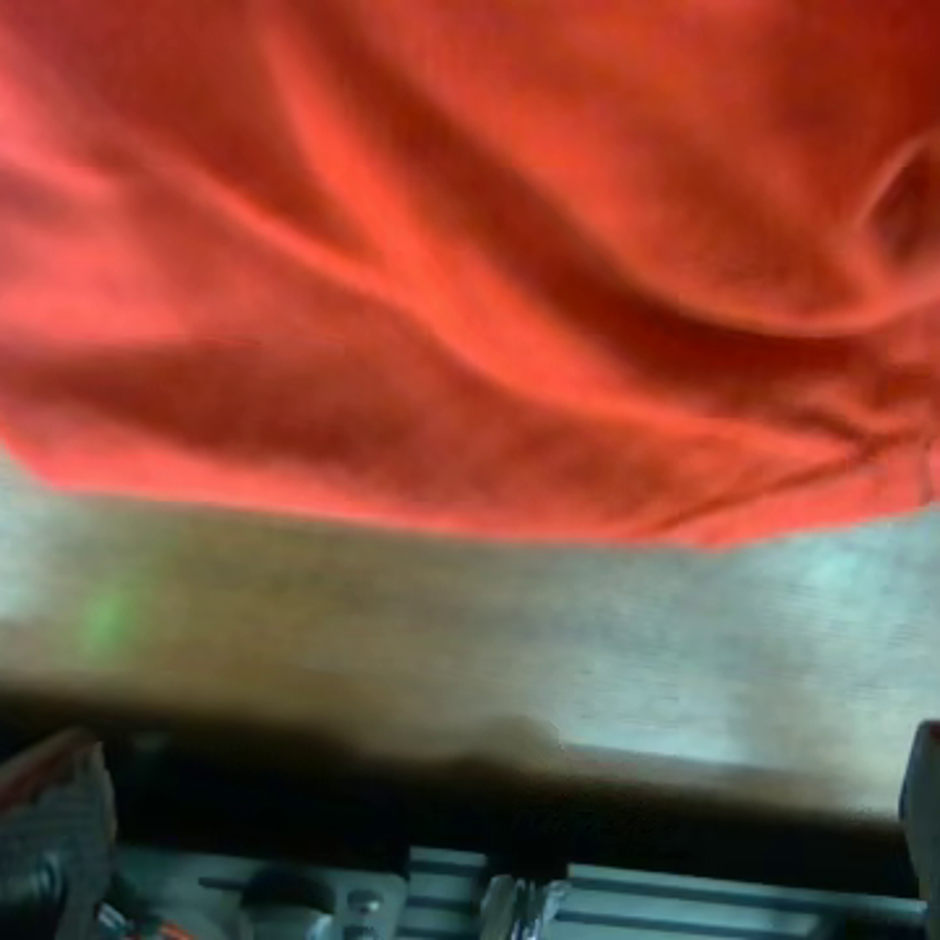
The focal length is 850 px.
How deep is the T-shirt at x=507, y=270 relative to the fingertips, in the gripper's pointing direction? [meters] Answer: About 0.065m along the axis.
In the wrist-mounted camera's picture, how far above or below the tool's aim does the T-shirt appear? [meters] Answer: That's 0.042m up, gripper frame.
